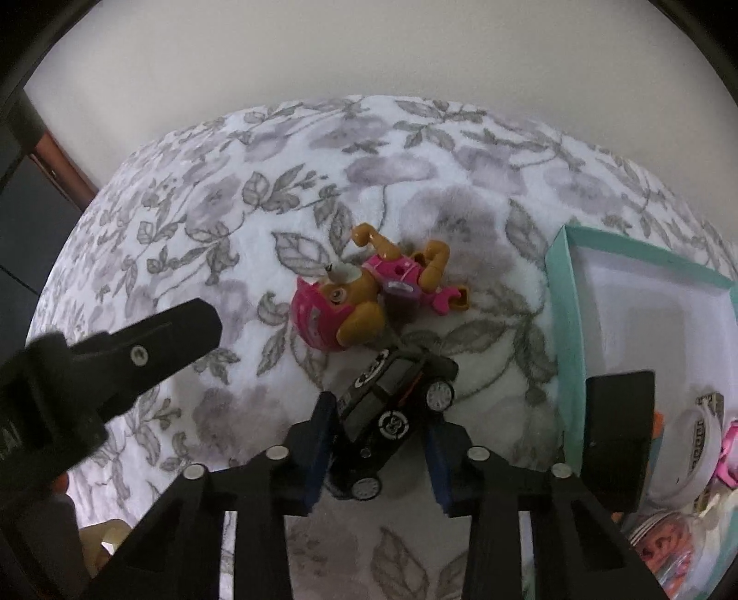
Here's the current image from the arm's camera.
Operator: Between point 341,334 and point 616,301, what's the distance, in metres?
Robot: 0.161
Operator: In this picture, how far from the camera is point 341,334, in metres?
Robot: 0.116
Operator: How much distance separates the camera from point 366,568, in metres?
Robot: 0.098
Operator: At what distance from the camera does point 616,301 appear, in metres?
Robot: 0.124
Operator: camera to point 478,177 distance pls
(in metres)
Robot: 0.173
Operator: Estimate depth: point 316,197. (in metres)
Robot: 0.184
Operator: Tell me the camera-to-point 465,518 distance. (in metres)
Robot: 0.103
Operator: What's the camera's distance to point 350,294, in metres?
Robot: 0.118
